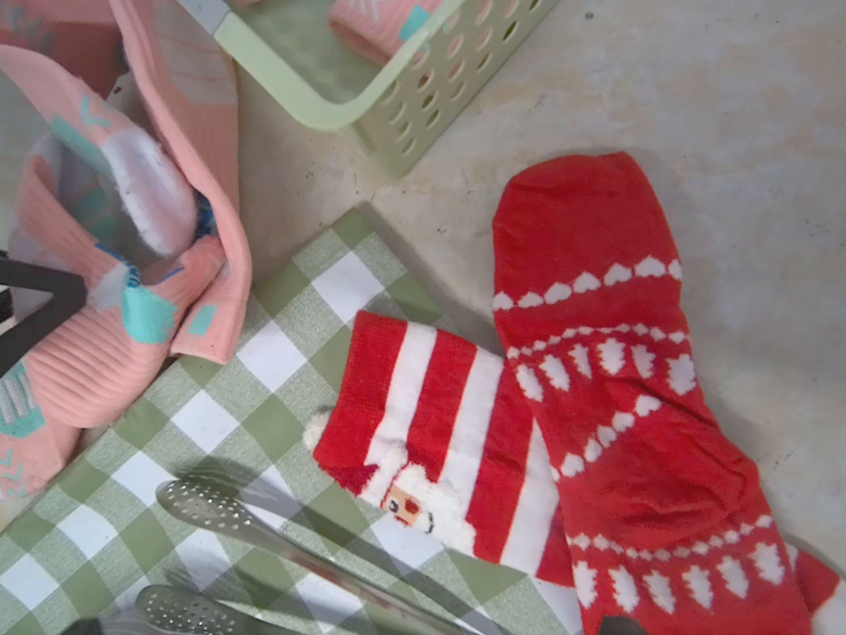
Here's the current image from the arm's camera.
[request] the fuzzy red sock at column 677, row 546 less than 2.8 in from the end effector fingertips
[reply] No
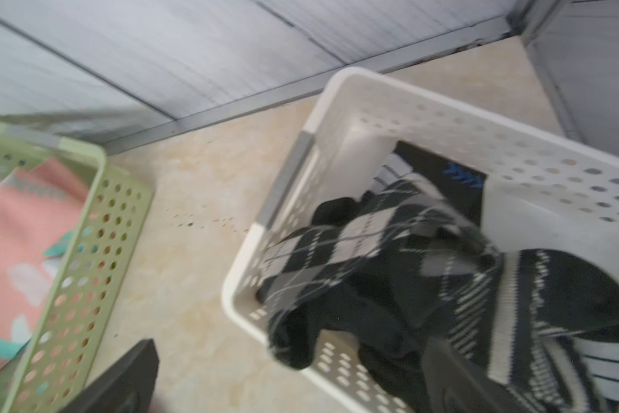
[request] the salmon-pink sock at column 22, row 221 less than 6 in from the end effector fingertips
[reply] No
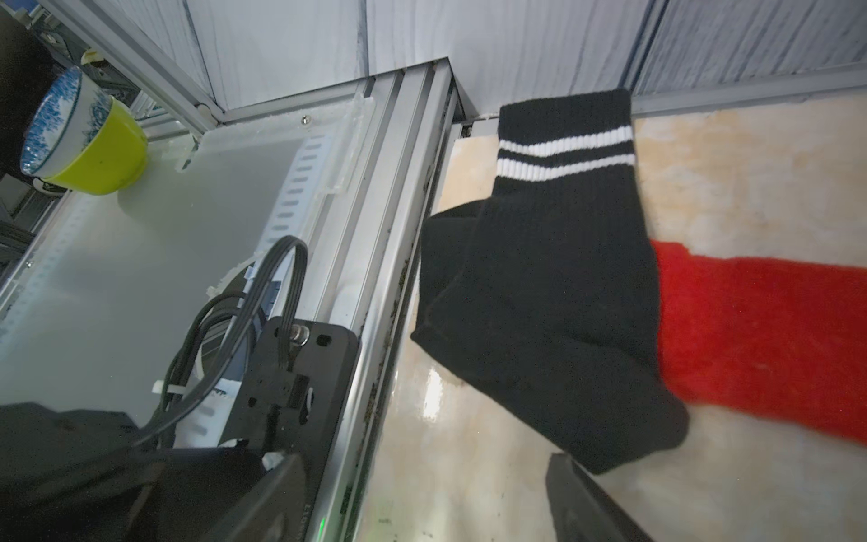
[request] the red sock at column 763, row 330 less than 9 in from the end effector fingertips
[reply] Yes
